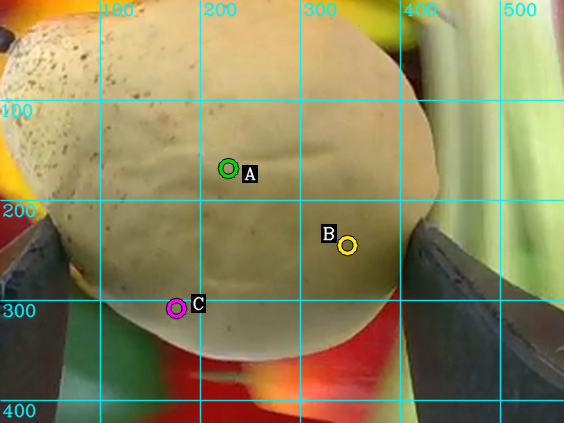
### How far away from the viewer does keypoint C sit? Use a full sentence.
Keypoint C is at a depth of 13.1 centimetres.

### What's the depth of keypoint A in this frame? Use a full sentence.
The depth of keypoint A is 12.1 centimetres.

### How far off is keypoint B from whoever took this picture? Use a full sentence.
Relative to the camera, keypoint B sits at a depth of 12.9 centimetres.

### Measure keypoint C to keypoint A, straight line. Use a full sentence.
The Euclidean distance from keypoint C to keypoint A measures 2.7 centimetres.

